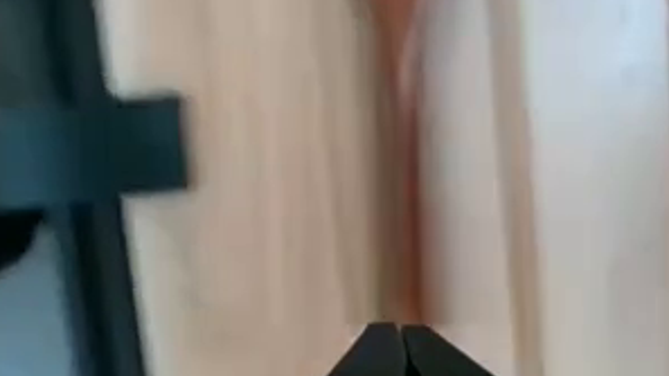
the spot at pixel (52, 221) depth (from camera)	19 centimetres
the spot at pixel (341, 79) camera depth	19 centimetres
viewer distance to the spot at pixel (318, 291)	19 centimetres
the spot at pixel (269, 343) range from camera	19 centimetres
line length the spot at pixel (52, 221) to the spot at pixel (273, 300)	6 centimetres
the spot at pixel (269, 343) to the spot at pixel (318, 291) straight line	2 centimetres
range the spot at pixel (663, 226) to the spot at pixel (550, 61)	5 centimetres
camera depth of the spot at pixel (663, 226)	19 centimetres
